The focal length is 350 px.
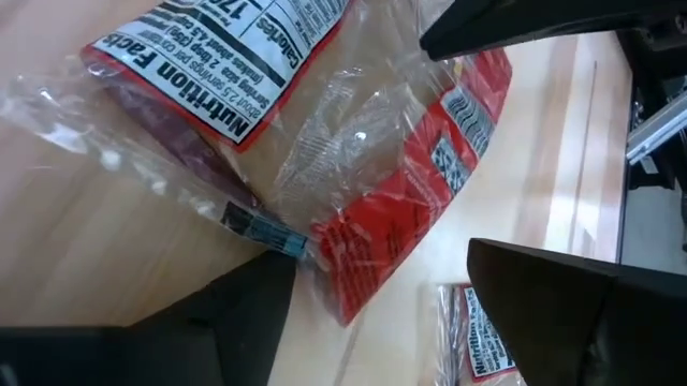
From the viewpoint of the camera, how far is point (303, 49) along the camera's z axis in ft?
0.332

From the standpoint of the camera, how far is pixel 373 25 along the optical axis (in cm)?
11.8

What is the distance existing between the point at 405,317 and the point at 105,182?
0.115 m

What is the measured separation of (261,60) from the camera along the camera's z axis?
9.1 cm

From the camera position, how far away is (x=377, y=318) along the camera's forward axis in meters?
0.132

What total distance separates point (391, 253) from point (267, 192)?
0.138ft

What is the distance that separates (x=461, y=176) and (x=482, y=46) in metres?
0.043

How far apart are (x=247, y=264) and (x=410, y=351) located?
0.088m

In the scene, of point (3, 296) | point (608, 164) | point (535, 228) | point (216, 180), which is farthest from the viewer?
point (608, 164)

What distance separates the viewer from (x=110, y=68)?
75mm

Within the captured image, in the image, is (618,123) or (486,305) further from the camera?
(618,123)

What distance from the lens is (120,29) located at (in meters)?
0.079

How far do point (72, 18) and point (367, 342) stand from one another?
0.419ft

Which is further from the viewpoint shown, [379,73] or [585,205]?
[585,205]

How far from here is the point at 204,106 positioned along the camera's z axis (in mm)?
83

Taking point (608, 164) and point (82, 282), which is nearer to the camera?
point (82, 282)

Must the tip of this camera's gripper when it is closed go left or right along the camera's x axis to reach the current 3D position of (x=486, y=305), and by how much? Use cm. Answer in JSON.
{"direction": "right", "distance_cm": 2.8}

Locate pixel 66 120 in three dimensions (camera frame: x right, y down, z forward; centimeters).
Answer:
(-6.2, -1.7, 7.6)

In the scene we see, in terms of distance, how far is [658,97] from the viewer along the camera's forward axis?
416 millimetres

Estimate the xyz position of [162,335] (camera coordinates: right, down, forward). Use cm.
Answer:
(-2.5, 1.9, 4.7)

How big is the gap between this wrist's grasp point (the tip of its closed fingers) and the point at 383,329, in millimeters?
41

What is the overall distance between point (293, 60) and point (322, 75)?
0.011 metres

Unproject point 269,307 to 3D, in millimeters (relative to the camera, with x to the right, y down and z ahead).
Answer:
(-19, 27, 85)

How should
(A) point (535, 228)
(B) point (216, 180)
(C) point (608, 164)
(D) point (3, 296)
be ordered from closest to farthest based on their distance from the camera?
(D) point (3, 296)
(B) point (216, 180)
(A) point (535, 228)
(C) point (608, 164)

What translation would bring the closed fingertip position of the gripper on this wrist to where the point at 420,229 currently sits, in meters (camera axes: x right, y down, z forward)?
(0.013, -0.008, 0.002)

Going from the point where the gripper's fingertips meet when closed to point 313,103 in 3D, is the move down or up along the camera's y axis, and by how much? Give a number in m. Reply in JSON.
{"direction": "up", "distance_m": 0.047}

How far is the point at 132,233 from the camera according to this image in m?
0.083
